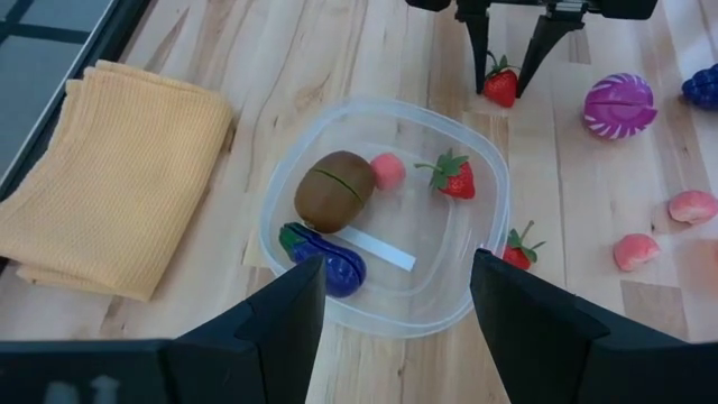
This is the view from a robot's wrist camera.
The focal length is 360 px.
1. Tell me if point (600, 190) is beyond 100 millimetres from the camera.
yes
2. What's the camera depth reading for point (454, 229), in mm? No need to be exact.
299
3. ok so point (542, 378) and point (415, 284), which one is further away from the camera in this shot
point (415, 284)
